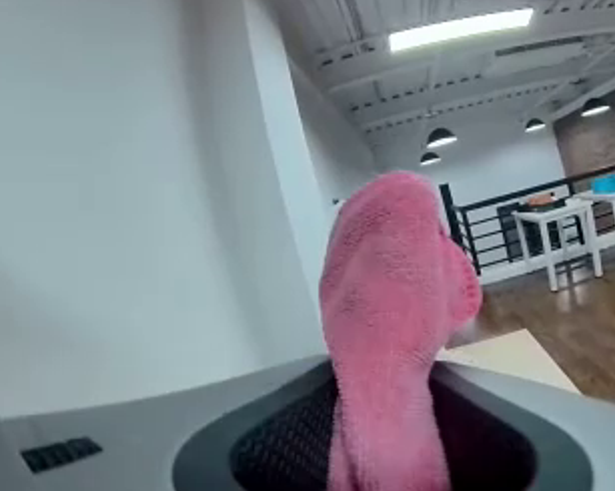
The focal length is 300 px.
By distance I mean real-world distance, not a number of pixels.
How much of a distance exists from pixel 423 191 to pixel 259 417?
8.2cm

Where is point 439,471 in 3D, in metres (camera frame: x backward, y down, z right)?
(-0.082, 0.076, 0.038)

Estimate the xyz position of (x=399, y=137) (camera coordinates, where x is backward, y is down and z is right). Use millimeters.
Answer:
(-4461, -1745, 1432)

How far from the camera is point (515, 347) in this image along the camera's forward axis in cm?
69.0

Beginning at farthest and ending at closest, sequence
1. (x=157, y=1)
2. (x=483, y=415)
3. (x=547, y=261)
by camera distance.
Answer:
(x=547, y=261)
(x=157, y=1)
(x=483, y=415)

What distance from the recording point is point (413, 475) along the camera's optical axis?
81 mm

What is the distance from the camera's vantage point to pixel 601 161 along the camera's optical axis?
3.28 m

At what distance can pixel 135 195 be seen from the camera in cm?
88.6

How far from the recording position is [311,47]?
270.7 centimetres

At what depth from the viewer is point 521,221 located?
2.73m

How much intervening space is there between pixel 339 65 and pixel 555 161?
3746mm

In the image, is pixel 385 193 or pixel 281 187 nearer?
pixel 385 193

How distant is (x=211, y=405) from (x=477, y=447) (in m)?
0.07

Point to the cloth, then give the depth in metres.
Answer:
[383,405], 0.089 metres

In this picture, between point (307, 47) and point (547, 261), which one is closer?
point (547, 261)

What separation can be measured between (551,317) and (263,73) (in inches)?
102.48

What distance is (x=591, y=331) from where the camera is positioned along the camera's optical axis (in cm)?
144.2

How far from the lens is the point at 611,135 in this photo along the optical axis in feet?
10.30
